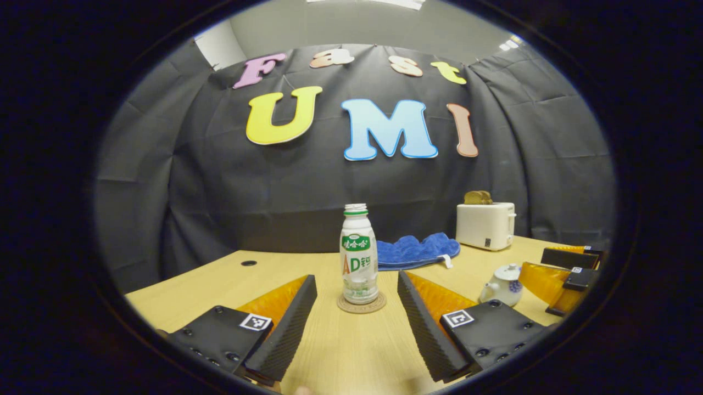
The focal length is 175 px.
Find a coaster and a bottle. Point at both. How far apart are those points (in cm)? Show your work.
Coaster: at (362, 309), depth ≈ 24.0 cm
Bottle: at (359, 257), depth ≈ 23.5 cm
Gap across the image ≈ 11.4 cm
Depth gap = 24.0 - 23.5 = 0.5 cm
Distance = sqrt(gap across the image^2 + depth gap^2) = sqrt(11.4^2 + 0.5^2) = 11.4 cm
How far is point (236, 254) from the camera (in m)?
0.509
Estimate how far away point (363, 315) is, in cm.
23.1
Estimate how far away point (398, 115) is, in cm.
57.2
